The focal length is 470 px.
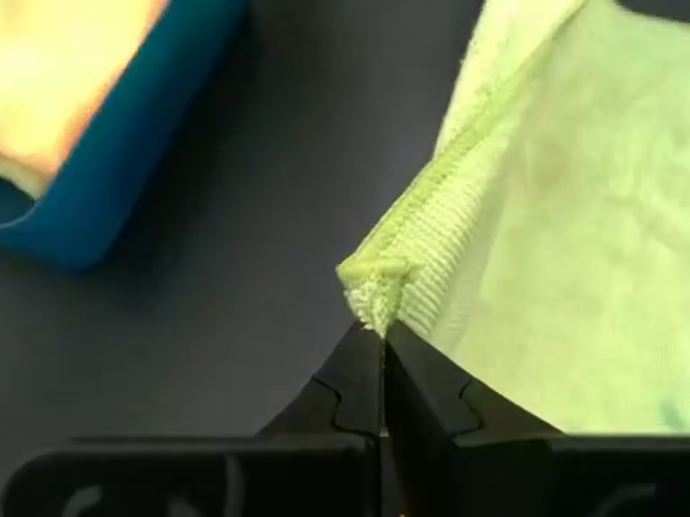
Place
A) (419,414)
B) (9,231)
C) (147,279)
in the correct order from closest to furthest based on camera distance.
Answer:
(419,414) → (9,231) → (147,279)

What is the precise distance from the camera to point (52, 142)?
0.238 meters

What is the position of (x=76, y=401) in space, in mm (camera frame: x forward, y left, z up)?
(230, 135, -72)

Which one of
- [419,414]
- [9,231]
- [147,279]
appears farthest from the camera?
[147,279]

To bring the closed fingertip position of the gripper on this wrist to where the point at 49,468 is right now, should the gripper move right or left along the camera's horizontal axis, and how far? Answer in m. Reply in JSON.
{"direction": "left", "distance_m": 0.031}

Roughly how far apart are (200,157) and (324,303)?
0.127m

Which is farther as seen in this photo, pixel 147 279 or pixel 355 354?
pixel 147 279

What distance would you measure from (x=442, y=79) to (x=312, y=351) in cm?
19.9

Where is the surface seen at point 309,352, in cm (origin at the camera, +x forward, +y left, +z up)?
(23.6, 1.8, -4.8)

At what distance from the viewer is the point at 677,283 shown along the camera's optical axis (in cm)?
23.8

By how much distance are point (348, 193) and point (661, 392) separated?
187mm

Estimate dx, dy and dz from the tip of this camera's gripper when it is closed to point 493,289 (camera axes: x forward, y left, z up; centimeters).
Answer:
(12.8, -6.7, 0.5)

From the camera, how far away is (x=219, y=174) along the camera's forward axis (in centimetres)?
28.5

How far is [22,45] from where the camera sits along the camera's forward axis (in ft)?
0.809

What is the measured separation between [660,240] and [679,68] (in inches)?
4.91

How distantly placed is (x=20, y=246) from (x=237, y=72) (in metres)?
0.179

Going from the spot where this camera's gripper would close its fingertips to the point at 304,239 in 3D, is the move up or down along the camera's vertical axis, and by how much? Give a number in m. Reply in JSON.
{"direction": "up", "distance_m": 0.031}

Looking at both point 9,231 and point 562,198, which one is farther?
point 562,198

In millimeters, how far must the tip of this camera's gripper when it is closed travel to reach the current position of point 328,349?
131

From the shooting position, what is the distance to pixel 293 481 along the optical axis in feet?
0.117

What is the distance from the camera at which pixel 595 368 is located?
222 mm

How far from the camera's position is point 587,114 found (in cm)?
28.0

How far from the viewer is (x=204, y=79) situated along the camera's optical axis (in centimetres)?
31.9

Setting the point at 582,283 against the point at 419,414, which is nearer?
the point at 419,414

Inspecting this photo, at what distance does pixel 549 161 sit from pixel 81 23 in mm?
273

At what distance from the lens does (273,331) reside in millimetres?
242

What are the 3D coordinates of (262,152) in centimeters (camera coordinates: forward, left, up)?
(29.1, 5.2, 6.6)
